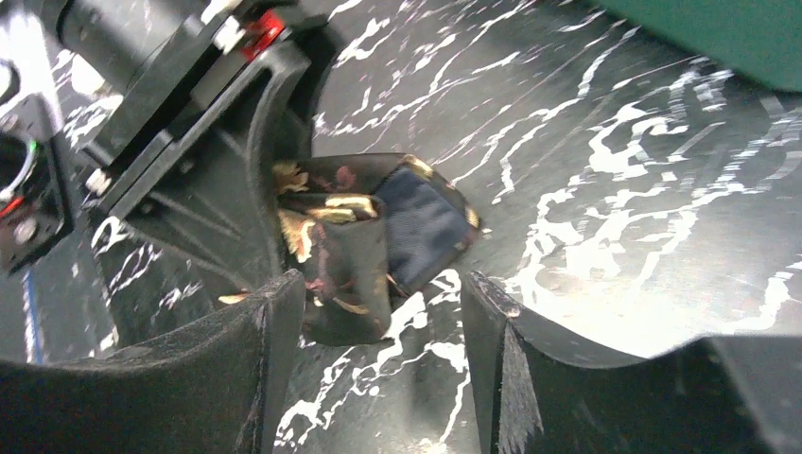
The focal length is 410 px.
Q: How far ahead of your fingertips is the green tray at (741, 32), counting only the way the gripper faces? (in cm) Roughly is fine. Don't use digits.
A: eleven centimetres
Q: Estimate how far the green tray sits to the left or right of the gripper tips. (in cm) Roughly is fine. Don't use digits.
A: right by seventeen centimetres
